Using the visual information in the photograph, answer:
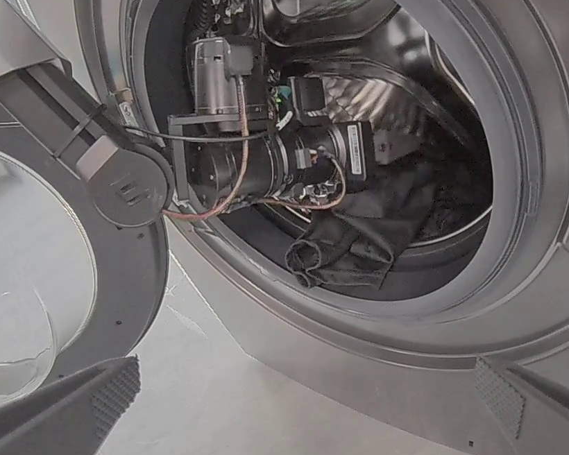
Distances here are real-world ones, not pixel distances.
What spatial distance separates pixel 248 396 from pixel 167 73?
56.6cm

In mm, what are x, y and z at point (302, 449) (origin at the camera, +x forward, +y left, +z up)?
(533, -27, -354)

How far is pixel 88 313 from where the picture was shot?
1.307 ft

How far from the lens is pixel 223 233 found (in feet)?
1.256

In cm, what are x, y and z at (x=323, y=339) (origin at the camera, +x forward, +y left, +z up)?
(40.4, -4.4, -12.8)

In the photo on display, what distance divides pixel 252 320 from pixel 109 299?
197mm

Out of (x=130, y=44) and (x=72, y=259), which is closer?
(x=130, y=44)

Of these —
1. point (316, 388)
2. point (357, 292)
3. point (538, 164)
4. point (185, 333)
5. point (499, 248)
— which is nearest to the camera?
point (538, 164)

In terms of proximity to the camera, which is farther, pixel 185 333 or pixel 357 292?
pixel 185 333

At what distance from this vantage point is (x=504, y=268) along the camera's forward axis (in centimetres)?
19.5

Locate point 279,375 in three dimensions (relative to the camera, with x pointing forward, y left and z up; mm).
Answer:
(651, 9, -274)

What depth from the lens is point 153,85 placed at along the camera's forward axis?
0.288m

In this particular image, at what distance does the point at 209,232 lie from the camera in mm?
414

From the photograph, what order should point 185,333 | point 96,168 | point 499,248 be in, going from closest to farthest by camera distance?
point 499,248 → point 96,168 → point 185,333

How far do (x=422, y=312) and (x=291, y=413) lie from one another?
41.6cm

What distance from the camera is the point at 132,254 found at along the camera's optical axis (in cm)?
39.2

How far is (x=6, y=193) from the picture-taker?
300 millimetres

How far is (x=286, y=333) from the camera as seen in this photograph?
0.464 metres

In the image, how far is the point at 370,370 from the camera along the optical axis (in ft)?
1.286

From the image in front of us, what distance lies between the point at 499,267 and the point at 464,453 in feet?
1.326

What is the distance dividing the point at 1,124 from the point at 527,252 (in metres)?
0.433

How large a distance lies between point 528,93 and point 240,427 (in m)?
0.647

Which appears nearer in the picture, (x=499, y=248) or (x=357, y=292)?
(x=499, y=248)
